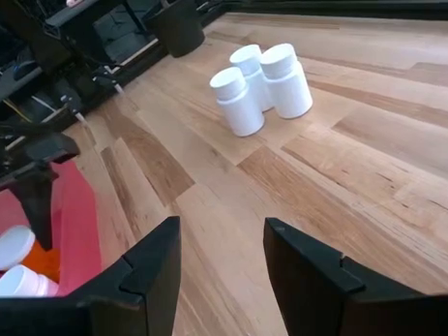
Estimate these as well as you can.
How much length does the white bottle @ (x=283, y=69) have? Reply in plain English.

Roughly 3.1 inches at its longest.

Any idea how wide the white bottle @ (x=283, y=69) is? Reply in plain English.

My estimate is 1.5 inches.

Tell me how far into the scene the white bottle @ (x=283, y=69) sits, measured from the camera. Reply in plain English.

Depth: 12.3 inches.

